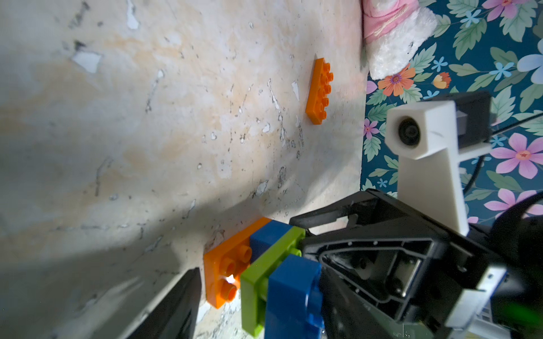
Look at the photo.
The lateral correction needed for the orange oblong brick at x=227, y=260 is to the left.
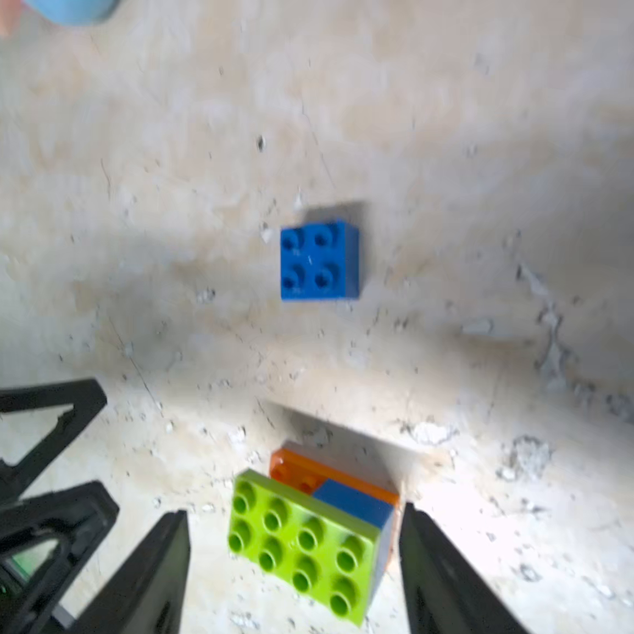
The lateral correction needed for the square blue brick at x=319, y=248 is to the right.
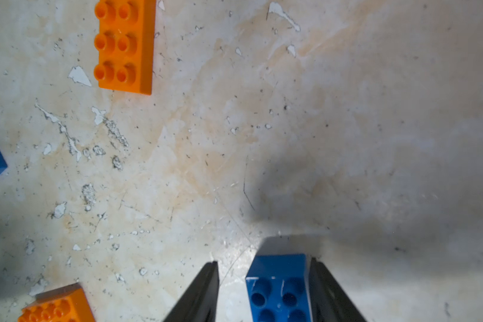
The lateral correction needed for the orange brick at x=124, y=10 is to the left.
